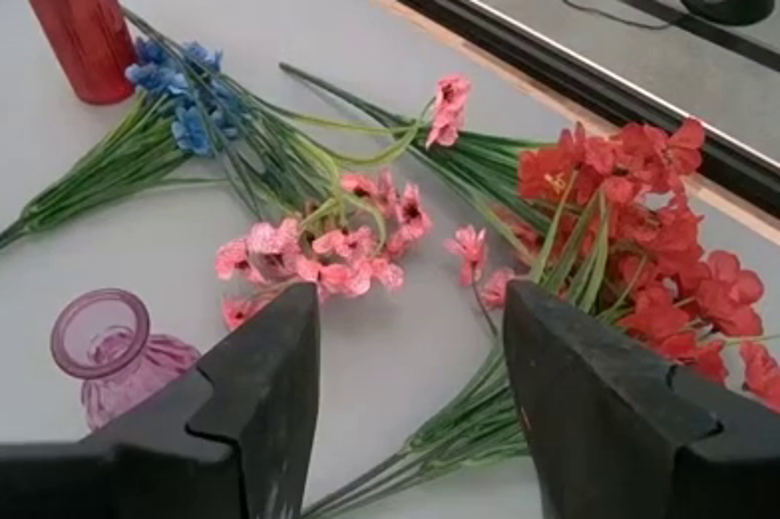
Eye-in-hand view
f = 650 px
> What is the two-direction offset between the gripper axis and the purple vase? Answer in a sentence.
The gripper is lined up with the purple vase once it moves 105 mm to the left and 86 mm down.
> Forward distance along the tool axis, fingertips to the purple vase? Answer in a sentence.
The gripper's remaining advance to be level with the purple vase is 118 mm.
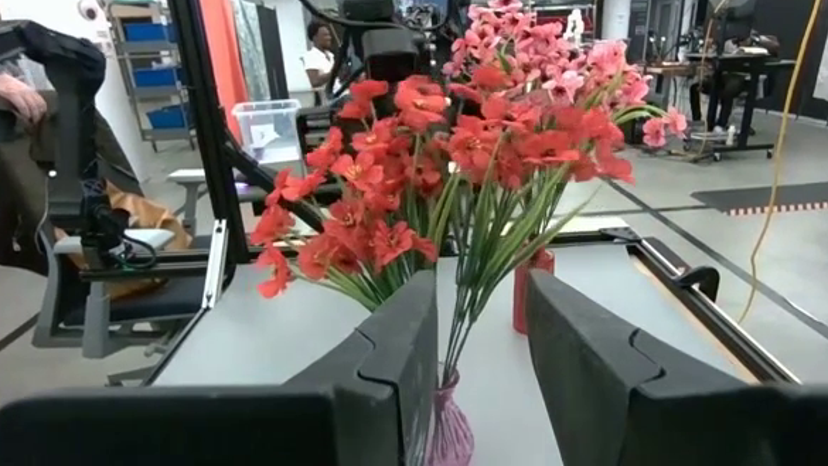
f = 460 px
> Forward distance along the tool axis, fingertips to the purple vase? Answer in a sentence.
The gripper's remaining advance to be level with the purple vase is 214 mm.
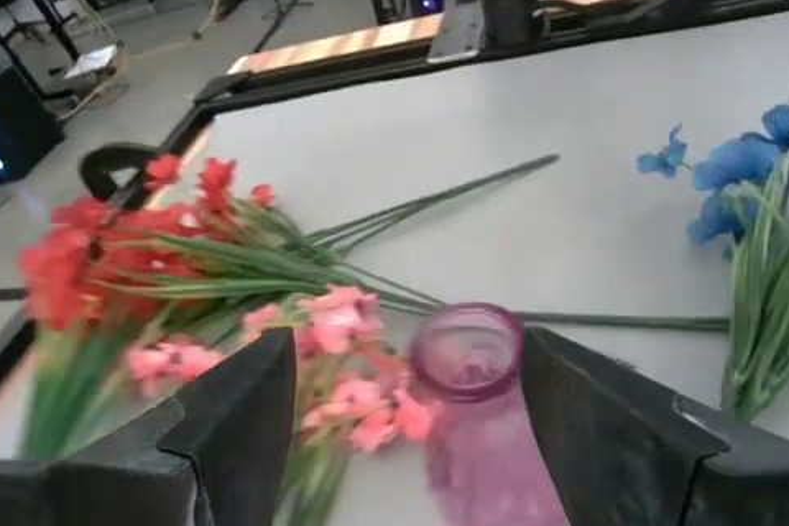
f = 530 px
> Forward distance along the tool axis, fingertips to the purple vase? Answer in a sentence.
The gripper's remaining advance to be level with the purple vase is 54 mm.
